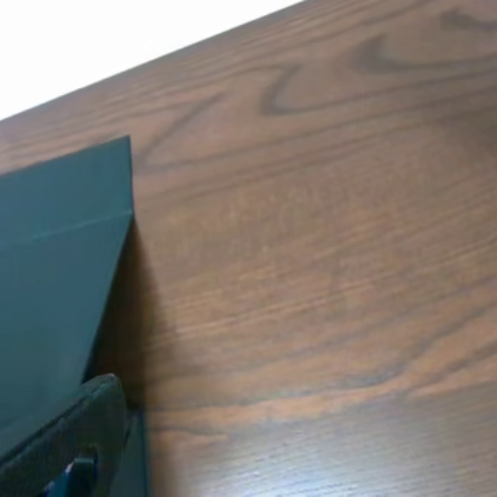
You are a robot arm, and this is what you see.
In this image, how far are the gripper's fingertips from the lid at (18, 304)? A rough figure will do.

roughly 36 cm

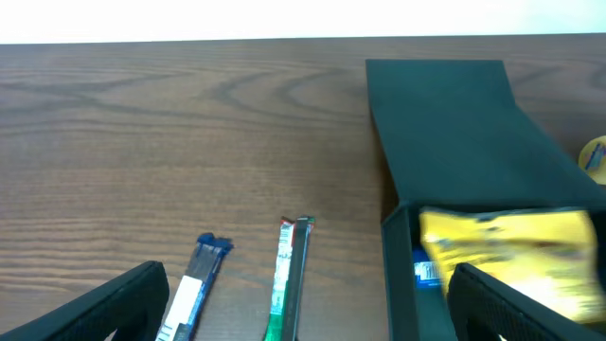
In this image, how far are the gripper's fingertips from the blue bag at (427, 273)? A rough figure will do.

roughly 24 cm

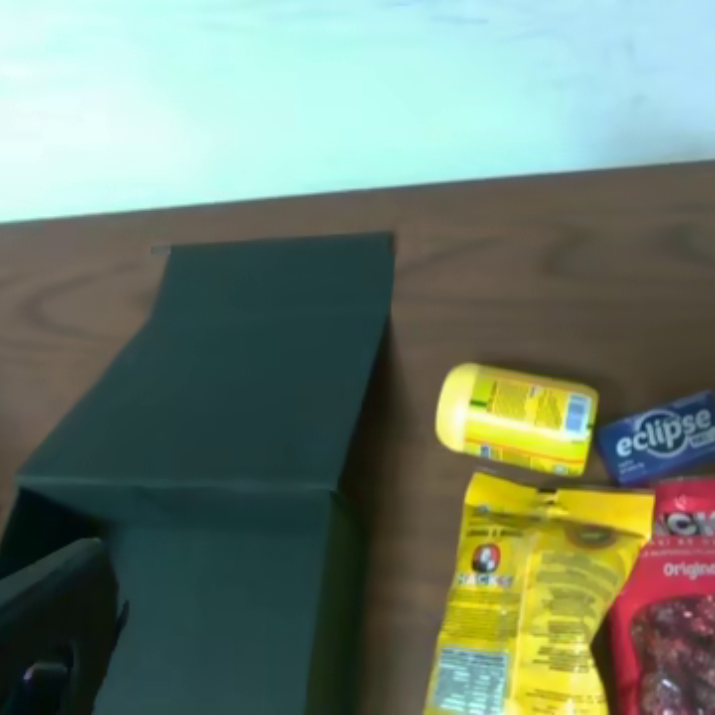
In this image, how far are the gripper's fingertips from the red packet at (702, 608)? A rough figure will do.

roughly 30 cm

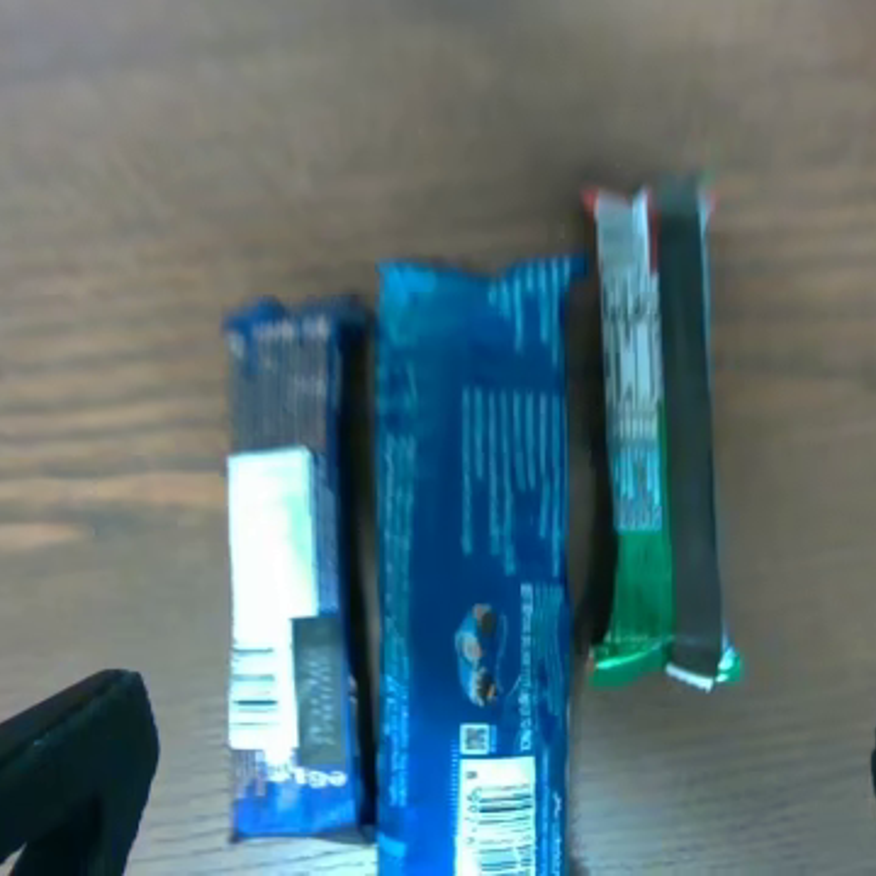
In this image, how far are the gripper's fingertips from the dark blue bar at (288, 560)? A rough figure will do.

roughly 11 cm

